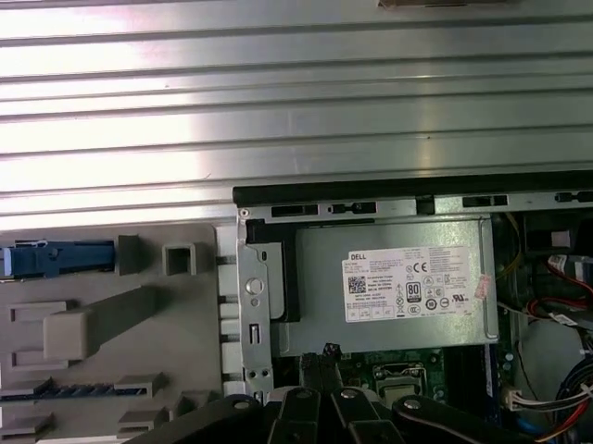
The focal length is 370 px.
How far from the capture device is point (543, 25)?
15.28 inches

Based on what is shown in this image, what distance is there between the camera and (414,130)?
15.11 inches

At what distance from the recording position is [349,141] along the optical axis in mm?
382

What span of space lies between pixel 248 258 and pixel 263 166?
0.628 feet

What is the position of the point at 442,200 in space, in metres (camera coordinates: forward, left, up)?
(0.212, -0.085, 0.015)

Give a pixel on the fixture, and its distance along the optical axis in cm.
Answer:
[111,314], 27.0 cm

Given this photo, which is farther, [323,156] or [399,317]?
[323,156]

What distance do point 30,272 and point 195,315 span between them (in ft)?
0.562

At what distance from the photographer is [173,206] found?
0.376 m

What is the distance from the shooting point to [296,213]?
21.2 centimetres

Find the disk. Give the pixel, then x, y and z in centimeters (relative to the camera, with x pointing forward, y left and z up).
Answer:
[56,259], at (24.8, 16.5, -2.3)

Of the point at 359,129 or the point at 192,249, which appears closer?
the point at 192,249

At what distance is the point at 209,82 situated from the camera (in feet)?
1.246

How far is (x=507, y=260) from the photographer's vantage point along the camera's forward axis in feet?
1.127

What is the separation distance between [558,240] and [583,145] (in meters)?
0.233

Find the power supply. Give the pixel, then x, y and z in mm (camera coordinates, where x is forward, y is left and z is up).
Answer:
(389, 288), at (220, -56, -37)

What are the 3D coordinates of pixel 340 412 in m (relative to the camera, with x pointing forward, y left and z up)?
(0.102, -0.012, -0.052)

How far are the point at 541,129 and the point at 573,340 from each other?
22.2 centimetres

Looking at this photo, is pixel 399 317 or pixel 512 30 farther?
pixel 512 30

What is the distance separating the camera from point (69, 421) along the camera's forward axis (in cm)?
35.9
